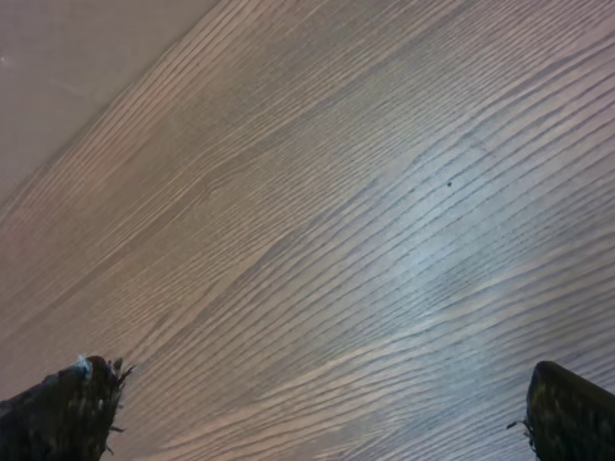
Q: I'm trying to tell which is farther from the camera, the point at <249, 101> or the point at <381, 146>.
A: point at <249, 101>
